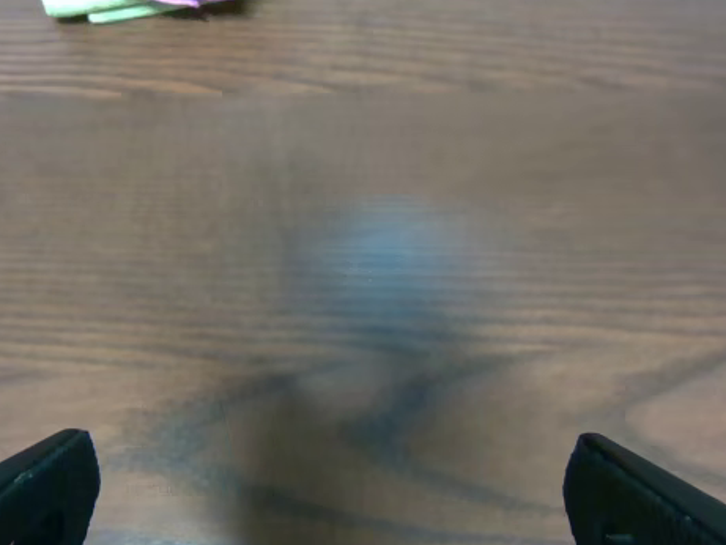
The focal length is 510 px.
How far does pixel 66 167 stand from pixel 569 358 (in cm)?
29.4

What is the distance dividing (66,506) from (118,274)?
0.194m

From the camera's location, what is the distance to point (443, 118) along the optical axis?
12.84 inches

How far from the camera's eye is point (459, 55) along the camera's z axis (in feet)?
1.168

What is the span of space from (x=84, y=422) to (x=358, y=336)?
0.434ft

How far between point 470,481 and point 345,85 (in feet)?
0.806

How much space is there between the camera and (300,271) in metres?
0.266

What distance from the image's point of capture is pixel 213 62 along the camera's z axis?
33.7 centimetres

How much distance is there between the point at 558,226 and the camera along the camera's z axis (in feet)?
0.962

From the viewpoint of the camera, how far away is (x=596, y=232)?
294mm

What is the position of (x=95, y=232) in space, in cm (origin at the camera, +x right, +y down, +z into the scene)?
(-14.6, -2.2, 26.7)

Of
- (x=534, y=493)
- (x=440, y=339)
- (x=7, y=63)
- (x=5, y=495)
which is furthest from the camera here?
(x=7, y=63)

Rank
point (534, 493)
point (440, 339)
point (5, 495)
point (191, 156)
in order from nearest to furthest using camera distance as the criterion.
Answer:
1. point (5, 495)
2. point (534, 493)
3. point (440, 339)
4. point (191, 156)

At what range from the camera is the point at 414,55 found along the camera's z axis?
13.89 inches

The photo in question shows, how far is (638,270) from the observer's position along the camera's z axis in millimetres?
284

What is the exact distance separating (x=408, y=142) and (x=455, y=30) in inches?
4.48

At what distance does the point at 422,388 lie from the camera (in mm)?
243

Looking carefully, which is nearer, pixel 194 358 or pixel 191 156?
pixel 194 358

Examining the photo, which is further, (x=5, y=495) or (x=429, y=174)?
(x=429, y=174)

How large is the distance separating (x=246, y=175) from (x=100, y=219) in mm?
84

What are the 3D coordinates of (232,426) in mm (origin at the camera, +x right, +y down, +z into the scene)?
(-59, 69, 226)

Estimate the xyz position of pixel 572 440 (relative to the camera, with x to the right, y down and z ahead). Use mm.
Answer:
(94, 76, 237)

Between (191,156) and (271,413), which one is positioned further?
(191,156)
